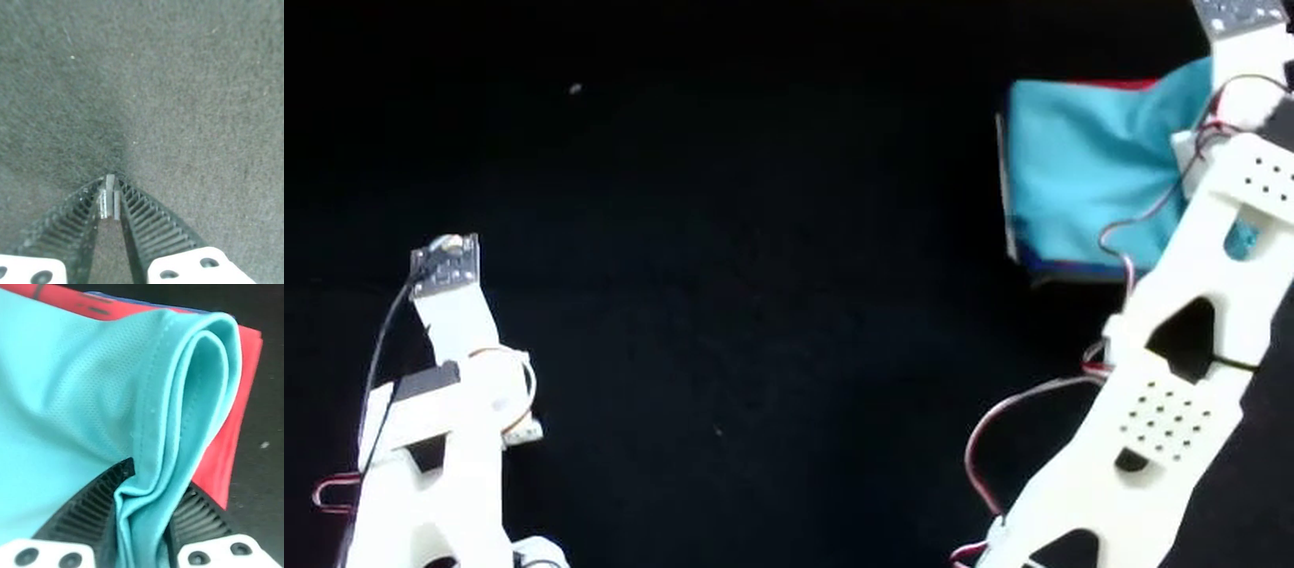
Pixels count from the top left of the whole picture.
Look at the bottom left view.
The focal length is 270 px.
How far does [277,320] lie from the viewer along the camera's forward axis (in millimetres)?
277

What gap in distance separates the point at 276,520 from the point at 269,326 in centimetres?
20.2

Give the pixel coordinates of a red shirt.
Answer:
[243,402]

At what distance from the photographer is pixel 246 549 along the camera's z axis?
76 millimetres

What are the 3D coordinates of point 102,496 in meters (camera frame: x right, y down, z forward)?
(-0.015, 0.027, 0.104)

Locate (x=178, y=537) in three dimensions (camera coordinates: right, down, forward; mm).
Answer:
(11, 35, 83)

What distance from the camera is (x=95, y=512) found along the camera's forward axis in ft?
0.314

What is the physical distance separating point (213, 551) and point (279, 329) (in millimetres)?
278

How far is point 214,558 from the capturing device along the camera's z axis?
0.072 metres

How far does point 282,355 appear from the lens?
10.91 inches

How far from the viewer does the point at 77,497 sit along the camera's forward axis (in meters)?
0.101

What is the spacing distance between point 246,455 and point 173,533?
197 millimetres

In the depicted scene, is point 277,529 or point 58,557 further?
point 277,529

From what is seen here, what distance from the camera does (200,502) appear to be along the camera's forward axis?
9.8 cm

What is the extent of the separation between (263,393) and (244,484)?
95 millimetres

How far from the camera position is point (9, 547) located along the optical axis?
77mm

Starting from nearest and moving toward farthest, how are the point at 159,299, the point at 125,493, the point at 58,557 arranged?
the point at 58,557
the point at 125,493
the point at 159,299

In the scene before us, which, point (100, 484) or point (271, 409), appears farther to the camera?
point (271, 409)
